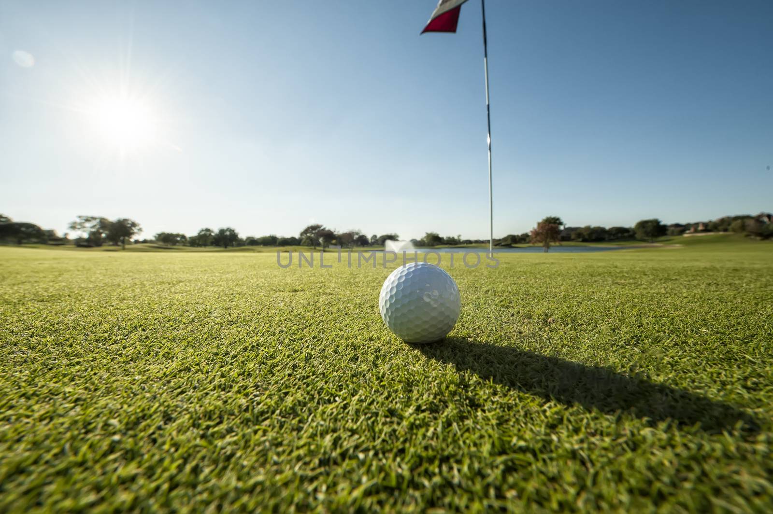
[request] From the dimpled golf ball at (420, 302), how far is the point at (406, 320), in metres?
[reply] Around 0.01 metres
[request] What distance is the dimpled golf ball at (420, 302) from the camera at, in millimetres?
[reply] Around 172 millimetres
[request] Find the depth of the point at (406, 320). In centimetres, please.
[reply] Around 17 centimetres
